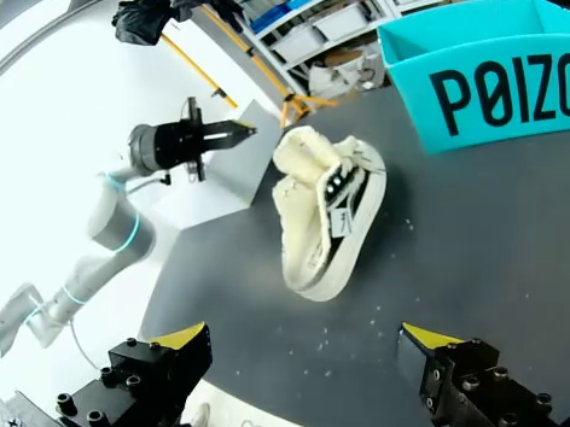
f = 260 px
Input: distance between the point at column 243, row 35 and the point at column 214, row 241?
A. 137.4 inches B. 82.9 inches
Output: B. 82.9 inches
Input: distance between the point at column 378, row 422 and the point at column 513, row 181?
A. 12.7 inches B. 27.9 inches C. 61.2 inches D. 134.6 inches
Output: A. 12.7 inches
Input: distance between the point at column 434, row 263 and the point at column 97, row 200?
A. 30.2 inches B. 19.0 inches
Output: B. 19.0 inches
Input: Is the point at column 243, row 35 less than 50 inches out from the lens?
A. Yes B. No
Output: B. No
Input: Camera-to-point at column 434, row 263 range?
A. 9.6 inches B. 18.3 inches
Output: A. 9.6 inches
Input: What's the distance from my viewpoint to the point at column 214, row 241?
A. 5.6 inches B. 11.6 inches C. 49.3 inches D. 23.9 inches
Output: D. 23.9 inches
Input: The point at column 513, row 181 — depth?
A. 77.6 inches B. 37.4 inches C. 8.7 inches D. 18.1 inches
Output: C. 8.7 inches
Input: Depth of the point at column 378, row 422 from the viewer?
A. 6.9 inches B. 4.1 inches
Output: A. 6.9 inches
